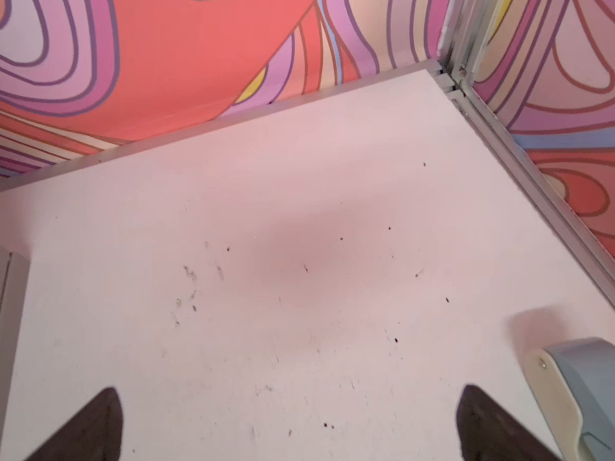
Q: Please tell me the depth of the point at (x=464, y=227) as seen from the camera. Reply in plain English.
A: Estimated at 315 mm.
Q: how about the point at (x=470, y=27), is it farther than 920 mm from the camera
True or false?
A: false
Q: Depth to the point at (x=294, y=234), please. Reply in plain English.
A: It's about 320 mm away.
Q: How far is the point at (x=464, y=227) away from the point at (x=425, y=309)? Reply in plain English.
A: The distance is about 80 mm.
Q: Which is nearer in depth, the point at (x=402, y=106) or the point at (x=425, y=309)? Reply in plain English.
A: Closer: the point at (x=425, y=309)
Q: What's the distance from my viewpoint to the point at (x=279, y=1)? Reply in plain English.
A: It's roughly 340 mm from the lens.
Q: Is the point at (x=375, y=119) at less than 600 mm from the camera? True or false?
A: true
